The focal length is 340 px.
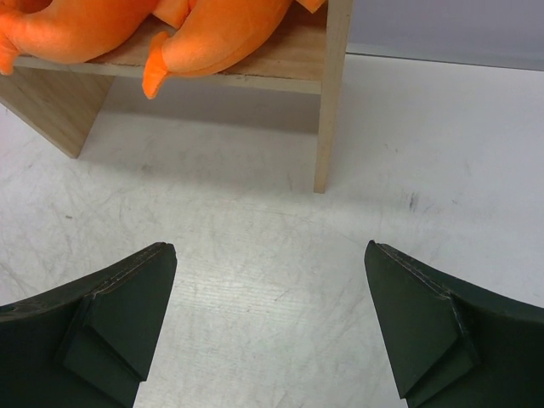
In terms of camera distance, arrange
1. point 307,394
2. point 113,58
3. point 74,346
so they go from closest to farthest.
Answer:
point 74,346 < point 113,58 < point 307,394

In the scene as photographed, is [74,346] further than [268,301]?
No

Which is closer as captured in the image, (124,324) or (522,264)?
(124,324)

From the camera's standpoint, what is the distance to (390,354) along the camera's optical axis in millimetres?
122

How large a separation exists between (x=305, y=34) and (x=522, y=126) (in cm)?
38.2

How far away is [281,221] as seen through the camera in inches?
17.76

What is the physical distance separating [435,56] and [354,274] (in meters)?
0.401

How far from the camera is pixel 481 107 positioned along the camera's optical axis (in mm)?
492

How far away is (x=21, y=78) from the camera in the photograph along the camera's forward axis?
40.6cm

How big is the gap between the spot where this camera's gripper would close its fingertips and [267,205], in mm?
313

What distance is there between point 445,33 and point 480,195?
10.51 inches

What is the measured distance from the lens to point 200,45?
0.806 ft

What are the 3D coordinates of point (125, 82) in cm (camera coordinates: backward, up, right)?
(-57.0, 20.6, -24.8)

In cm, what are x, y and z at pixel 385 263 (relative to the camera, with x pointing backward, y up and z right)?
(-12.7, -2.3, 4.4)

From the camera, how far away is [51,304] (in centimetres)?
7.6

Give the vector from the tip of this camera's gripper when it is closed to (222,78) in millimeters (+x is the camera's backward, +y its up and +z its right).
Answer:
(-131, 123, -37)

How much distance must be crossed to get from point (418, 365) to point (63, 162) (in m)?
0.569

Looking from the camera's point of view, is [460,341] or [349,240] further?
[349,240]

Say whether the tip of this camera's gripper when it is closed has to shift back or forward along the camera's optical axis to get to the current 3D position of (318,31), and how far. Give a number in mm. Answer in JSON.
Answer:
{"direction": "forward", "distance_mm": 137}

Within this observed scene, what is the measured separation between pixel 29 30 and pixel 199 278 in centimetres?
30.5

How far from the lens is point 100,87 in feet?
1.785

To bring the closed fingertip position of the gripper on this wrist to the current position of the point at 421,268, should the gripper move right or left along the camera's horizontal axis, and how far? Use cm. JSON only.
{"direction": "right", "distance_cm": 5.1}

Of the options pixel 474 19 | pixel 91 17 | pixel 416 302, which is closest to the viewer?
pixel 416 302

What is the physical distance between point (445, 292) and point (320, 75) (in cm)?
22.2

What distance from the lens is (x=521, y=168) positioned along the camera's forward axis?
45.0 centimetres

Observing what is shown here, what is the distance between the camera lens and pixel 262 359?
1.273 feet

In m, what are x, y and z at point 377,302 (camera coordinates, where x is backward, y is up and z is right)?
(-0.136, -0.041, 0.044)
